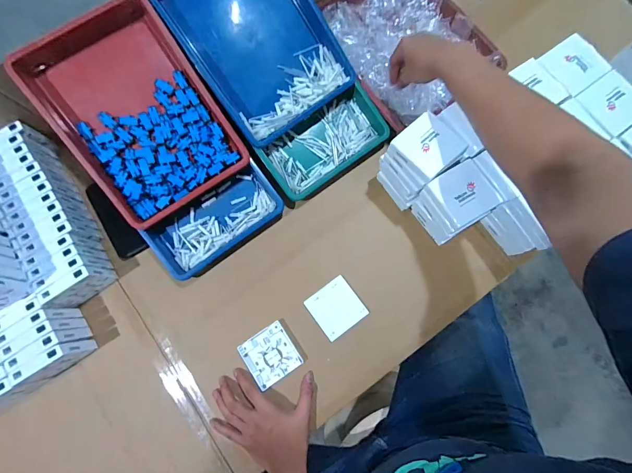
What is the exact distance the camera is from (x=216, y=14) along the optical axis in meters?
0.575

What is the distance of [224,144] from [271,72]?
161mm

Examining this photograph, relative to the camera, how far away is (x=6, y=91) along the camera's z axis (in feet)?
1.812

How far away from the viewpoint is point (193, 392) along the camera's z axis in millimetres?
576

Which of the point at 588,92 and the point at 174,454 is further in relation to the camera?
the point at 174,454

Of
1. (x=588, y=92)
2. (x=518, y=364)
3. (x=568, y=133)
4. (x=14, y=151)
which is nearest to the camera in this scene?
(x=568, y=133)

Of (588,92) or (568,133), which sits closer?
(568,133)

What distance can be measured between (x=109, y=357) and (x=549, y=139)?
744 millimetres

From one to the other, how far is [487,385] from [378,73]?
613 mm

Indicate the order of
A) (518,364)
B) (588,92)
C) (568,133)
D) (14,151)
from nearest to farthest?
(568,133) < (588,92) < (14,151) < (518,364)

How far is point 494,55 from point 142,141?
0.676 m

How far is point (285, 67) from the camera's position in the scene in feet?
1.997

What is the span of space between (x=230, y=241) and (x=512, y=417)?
1.809 ft

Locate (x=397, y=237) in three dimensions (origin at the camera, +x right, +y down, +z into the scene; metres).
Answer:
(0.157, 0.003, 0.623)

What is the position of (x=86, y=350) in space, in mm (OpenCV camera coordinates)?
(-397, 198, 562)

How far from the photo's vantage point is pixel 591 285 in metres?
0.259

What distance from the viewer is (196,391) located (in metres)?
0.578

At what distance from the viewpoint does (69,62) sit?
0.534 meters

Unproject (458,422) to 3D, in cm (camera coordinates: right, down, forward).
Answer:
(23.0, 30.0, 52.4)

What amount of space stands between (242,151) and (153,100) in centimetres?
17.2

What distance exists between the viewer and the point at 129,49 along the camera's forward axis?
0.553m

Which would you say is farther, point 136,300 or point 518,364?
point 518,364

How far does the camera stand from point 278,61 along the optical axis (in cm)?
60.6
